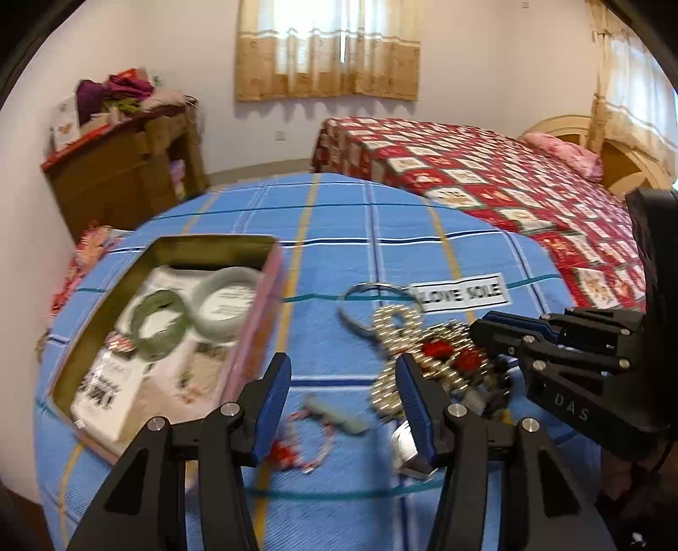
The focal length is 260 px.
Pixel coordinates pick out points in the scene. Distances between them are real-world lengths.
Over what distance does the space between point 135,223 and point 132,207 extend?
8.6 centimetres

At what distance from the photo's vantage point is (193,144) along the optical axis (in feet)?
4.696

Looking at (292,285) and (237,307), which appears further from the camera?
(292,285)

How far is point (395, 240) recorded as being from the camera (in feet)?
0.904

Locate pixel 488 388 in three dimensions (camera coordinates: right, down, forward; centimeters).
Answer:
(9.8, 6.5, 14.6)

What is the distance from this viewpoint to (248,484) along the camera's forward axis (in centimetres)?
11.4

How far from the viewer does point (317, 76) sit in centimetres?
146.4

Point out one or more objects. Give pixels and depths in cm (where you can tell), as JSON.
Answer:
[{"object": "pink bead bracelet", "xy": [305, 449]}, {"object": "pink tin", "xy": [250, 339], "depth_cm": 14.9}, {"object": "pale bangle", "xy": [225, 305]}, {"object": "silver bangle", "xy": [360, 293]}, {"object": "pale green pendant", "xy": [339, 418], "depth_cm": 14.5}, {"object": "dark green bangle", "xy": [157, 326]}]

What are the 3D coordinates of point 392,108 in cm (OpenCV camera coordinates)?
(44.1, -160.6, 183.4)

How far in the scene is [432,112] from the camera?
1.888 metres

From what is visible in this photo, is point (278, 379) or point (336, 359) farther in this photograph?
point (336, 359)

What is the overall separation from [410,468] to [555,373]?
9.2cm

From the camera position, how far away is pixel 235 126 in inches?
64.88

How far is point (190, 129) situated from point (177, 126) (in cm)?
23.1

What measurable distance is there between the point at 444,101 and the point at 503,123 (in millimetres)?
672

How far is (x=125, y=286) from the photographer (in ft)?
0.592

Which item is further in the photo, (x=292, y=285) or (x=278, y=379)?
(x=292, y=285)

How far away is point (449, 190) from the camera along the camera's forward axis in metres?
0.434
